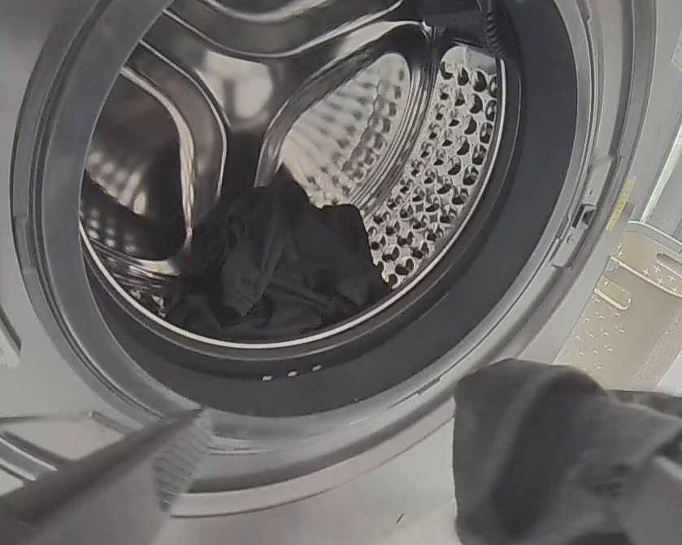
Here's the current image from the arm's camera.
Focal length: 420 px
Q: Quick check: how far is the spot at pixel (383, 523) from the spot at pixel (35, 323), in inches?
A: 17.6
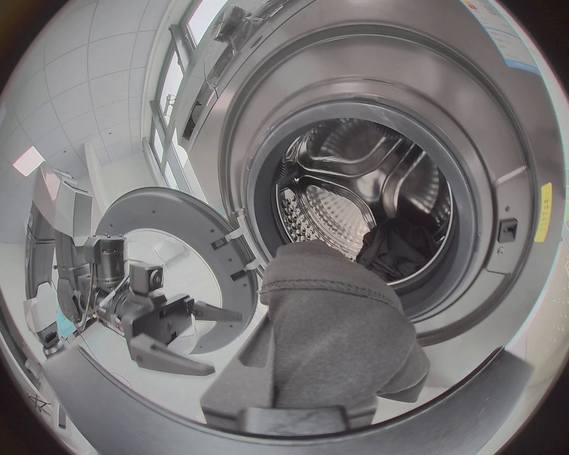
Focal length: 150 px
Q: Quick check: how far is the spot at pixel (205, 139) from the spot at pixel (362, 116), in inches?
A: 10.2
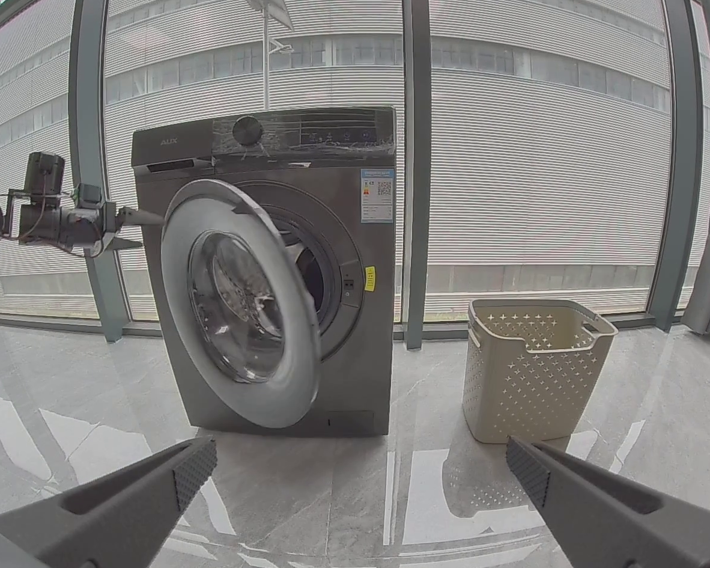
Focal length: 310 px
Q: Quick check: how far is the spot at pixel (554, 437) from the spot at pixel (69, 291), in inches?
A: 91.5
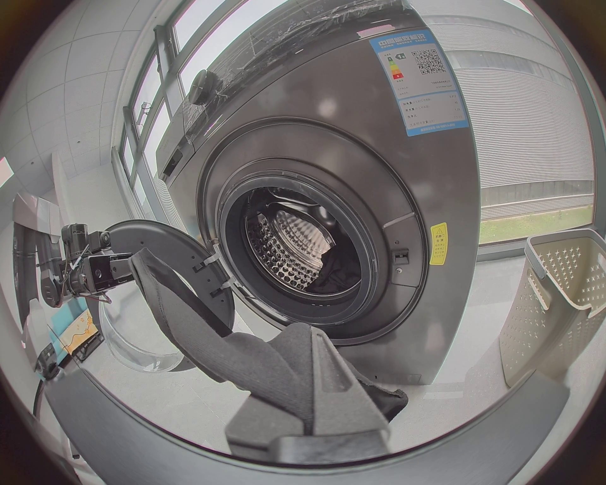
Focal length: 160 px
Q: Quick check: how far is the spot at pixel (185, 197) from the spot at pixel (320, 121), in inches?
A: 13.5
